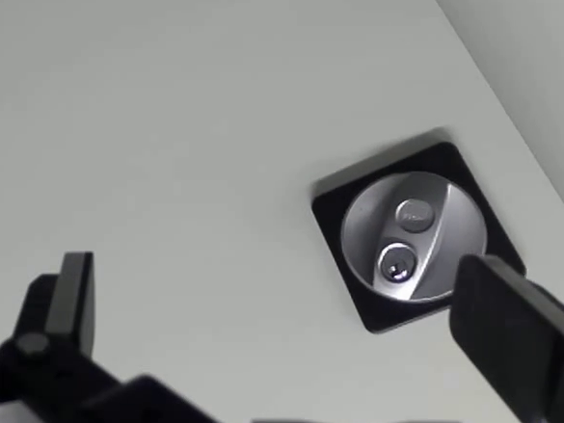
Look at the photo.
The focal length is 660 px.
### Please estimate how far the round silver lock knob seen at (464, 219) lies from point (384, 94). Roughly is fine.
The distance of the round silver lock knob seen at (464, 219) from point (384, 94) is about 9 centimeters.

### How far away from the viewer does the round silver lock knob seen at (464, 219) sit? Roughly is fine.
The range from the camera to the round silver lock knob seen at (464, 219) is 39 centimeters.

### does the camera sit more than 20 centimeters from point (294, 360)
yes

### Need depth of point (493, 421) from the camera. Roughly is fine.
Point (493, 421) lies at roughly 37 centimeters from the camera.

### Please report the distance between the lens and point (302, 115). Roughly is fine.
The distance between the camera and point (302, 115) comes out to 43 centimeters.

